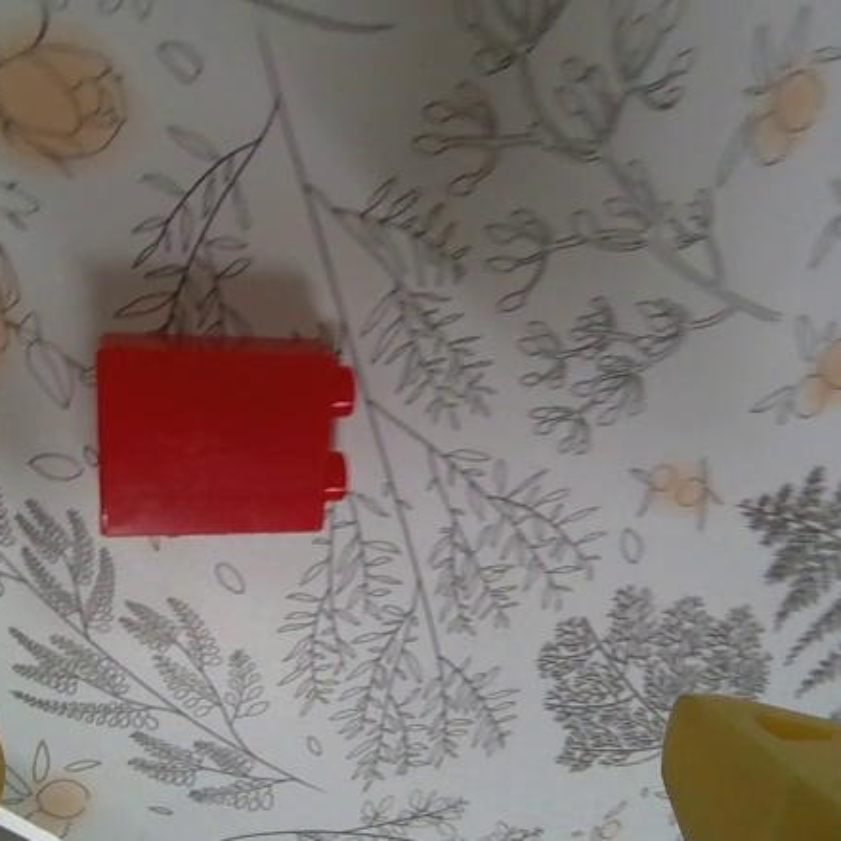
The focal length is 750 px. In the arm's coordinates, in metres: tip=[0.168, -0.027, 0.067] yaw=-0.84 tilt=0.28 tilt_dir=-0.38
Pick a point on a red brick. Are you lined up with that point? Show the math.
Red brick: pixel (218, 436)
Going straight down, the gripper lands at: (256, 543)
Offset right in the picture ≈ -0.008 m
Offset up in the picture ≈ 0.026 m
Picture right, in the arm's axes = (cos(yaw), sin(yaw)) = (cos(-0.84), sin(-0.84)) = (0.667, -0.745)
Picture up, in the arm's axes = (-sin(yaw), cos(yaw)) = (0.745, 0.667)
Move = offset right × picture right + offset up × picture up = -0.008 × (0.667, -0.745) + 0.026 × (0.745, 0.667) = (0.014, 0.023) m
Goal = tip + move = (0.168, -0.027) + (0.014, 0.023) = (0.182, -0.004) m
Length of the move = √(0.014² + 0.023²) = 0.027 m
Lined up (within 0.02 m)? 0.027 ≥ 0.02, so no
